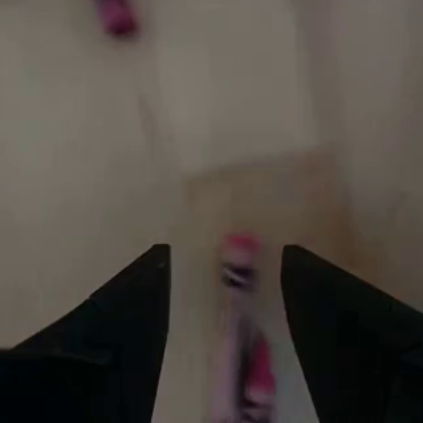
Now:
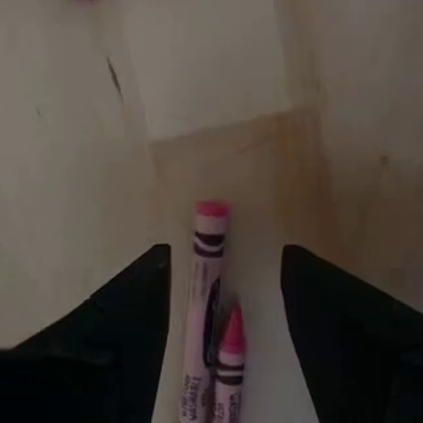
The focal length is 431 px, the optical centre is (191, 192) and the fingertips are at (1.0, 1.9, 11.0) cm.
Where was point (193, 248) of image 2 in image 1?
[222, 278]
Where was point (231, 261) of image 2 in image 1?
[259, 295]
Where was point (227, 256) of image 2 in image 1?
[256, 290]
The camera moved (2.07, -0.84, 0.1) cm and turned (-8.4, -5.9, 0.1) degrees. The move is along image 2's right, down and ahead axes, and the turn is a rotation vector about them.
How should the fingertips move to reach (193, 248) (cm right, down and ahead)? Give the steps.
In image 1: (222, 278)
Lens distortion: small
With the camera's turn undone = (222, 278) rotated by (8.4, 5.9, -0.1) degrees = (266, 214)
Shift in x = 266 − 193 = 73 px
Pixels from centre = 266 − 191 = 75 px
Depth = (focal length × move right − pixels from centre × move ahead) ÷ shift = (431 × 2.07 − 75 × 0.1) ÷ 73 = (892.17 − 7.5) ÷ 73 = 884.67 ÷ 73 = 12.1 cm
Right of the camera = (x − centre x) × depth ÷ focal length = (193 − 191) × 12.1 ÷ 431 = 0.1 cm
Down from the camera = (y − centre y) × depth ÷ focal length = (248 − 192) × 12.1 ÷ 431 = 1.6 cm
From the fingertips = (right, down, depth) − fingertips = (0.1, 1.6, 12.1) − (1.0, 1.9, 11.0) = (-0.9, -0.3, 1.1) cm
Between the fingers? maybe
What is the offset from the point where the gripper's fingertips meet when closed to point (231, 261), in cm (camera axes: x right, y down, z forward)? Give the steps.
In image 1: (259, 295)
Lens distortion: small
With the camera's turn undone = (259, 295) rotated by (8.4, 5.9, -0.1) degrees = (303, 231)
Shift in x = 303 − 231 = 72 px
Pixels from centre = 303 − 191 = 112 px
Depth = (focal length × move right − pixels from centre × move ahead) ÷ shift = (431 × 2.07 − 112 × 0.1) ÷ 72 = (892.17 − 11.2) ÷ 72 = 880.97 ÷ 72 = 12.2 cm
Right of the camera = (x − centre x) × depth ÷ focal length = (231 − 191) × 12.2 ÷ 431 = 1.1 cm
Down from the camera = (y − centre y) × depth ÷ focal length = (261 − 192) × 12.2 ÷ 431 = 2.0 cm
From the fingertips = (right, down, depth) − fingertips = (1.1, 2.0, 12.2) − (1.0, 1.9, 11.0) = (0.1, 0.1, 1.2) cm
Between the fingers? maybe
